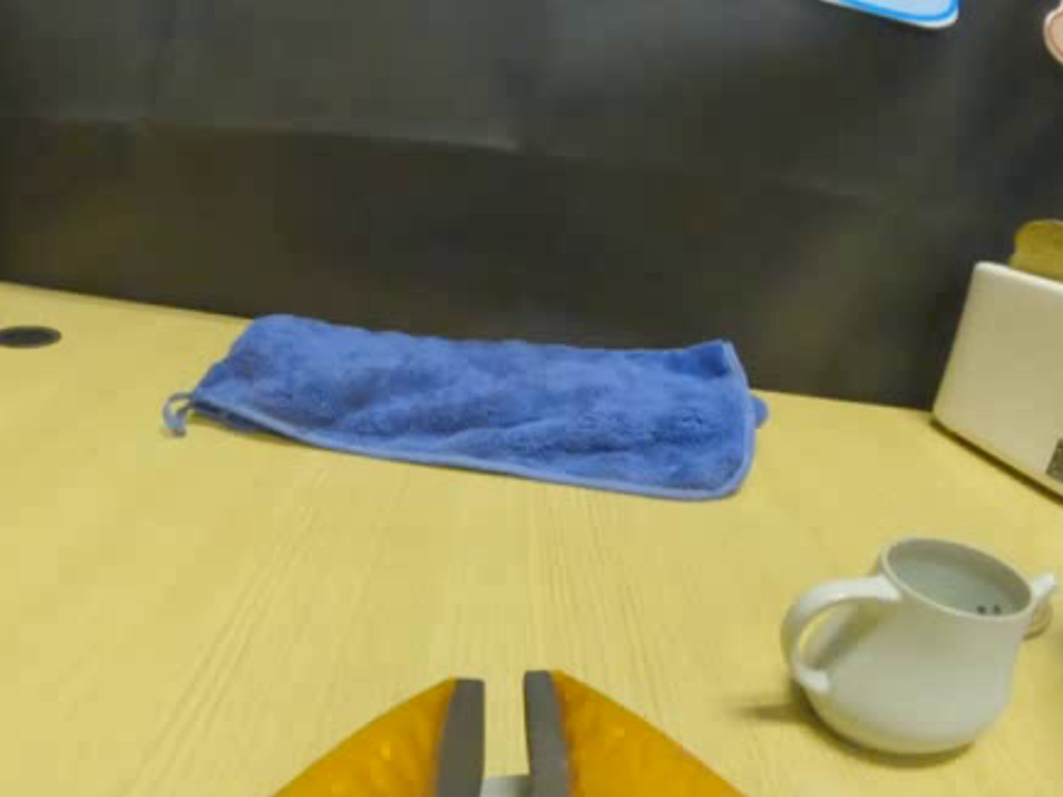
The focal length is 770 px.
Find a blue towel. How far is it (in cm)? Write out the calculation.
Location: (613, 420)
Opposite edges: (192, 390), (757, 422)
Size in pixels = sqrt((757 - 192)^2 + (422 - 390)^2) = 566 px
True size ≈ 37.4 cm
Distance from the camera = focal length * true size / size in pixels = 770 * 37.4 / 566 = 50.9 cm
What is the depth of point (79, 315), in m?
0.636
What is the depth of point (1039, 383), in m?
0.516
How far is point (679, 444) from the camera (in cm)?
48.7
